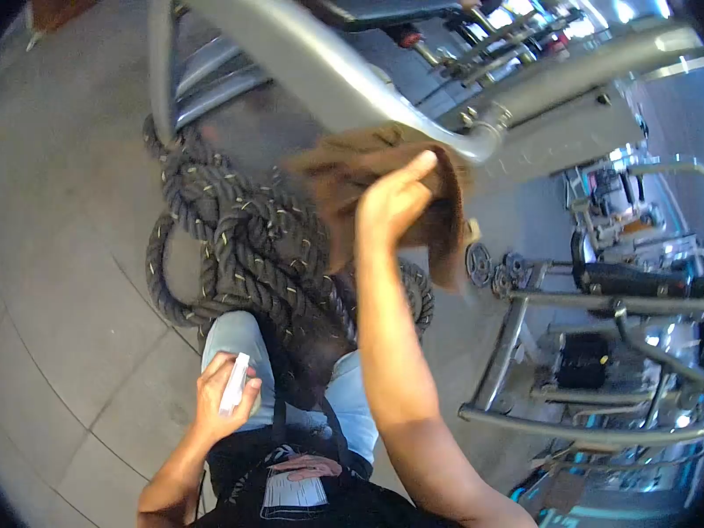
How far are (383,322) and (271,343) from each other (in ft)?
1.61

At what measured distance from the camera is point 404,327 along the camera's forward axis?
301mm

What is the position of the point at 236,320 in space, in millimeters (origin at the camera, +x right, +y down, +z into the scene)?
(-285, 139, 618)

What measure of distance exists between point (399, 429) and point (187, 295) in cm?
60.7

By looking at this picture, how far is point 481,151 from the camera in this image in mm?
352

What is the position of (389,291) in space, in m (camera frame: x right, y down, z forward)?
(0.041, 0.030, 0.295)

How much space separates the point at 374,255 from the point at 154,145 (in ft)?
2.52

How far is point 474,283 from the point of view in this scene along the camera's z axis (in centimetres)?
123.3

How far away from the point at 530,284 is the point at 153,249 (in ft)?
6.16

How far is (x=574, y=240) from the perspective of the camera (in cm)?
115.3

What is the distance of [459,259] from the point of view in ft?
3.97

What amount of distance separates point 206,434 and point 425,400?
11.32 inches

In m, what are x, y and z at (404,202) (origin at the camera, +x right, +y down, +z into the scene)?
(0.055, -0.065, 0.275)

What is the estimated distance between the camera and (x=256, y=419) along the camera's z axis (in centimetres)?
43.6

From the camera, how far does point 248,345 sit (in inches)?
22.47

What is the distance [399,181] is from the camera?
0.872 ft

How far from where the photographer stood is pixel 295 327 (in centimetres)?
73.1
